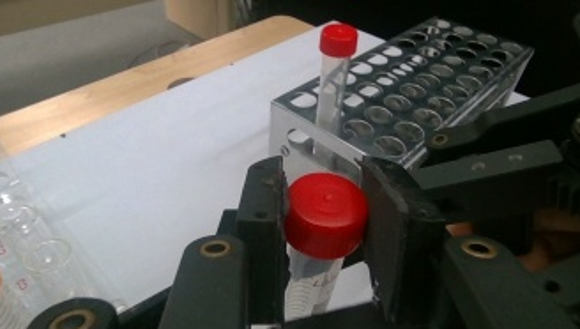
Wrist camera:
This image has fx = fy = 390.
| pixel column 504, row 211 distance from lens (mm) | 123 |
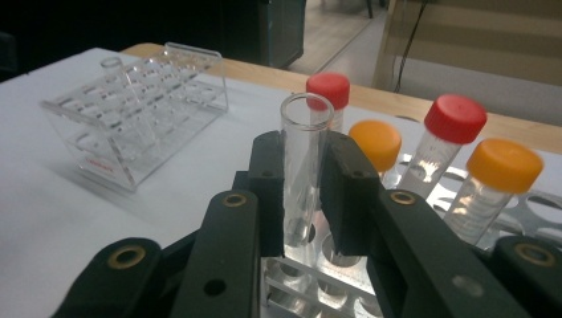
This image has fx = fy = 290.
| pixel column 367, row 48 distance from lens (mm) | 2394 |
